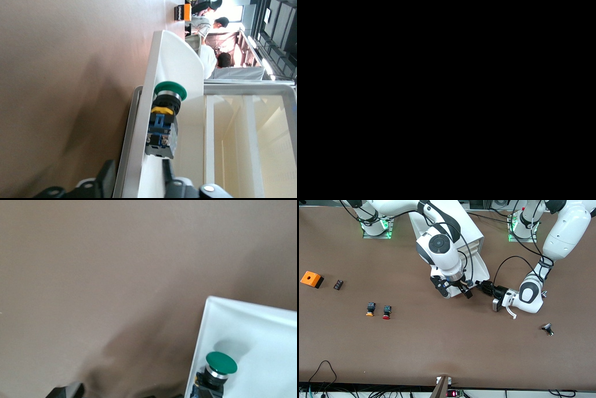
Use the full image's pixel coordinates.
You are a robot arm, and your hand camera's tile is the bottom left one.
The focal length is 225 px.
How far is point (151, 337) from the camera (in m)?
0.392
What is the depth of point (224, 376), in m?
0.263
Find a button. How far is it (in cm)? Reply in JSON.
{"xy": [216, 370], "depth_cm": 26.0}
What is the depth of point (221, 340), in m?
0.275
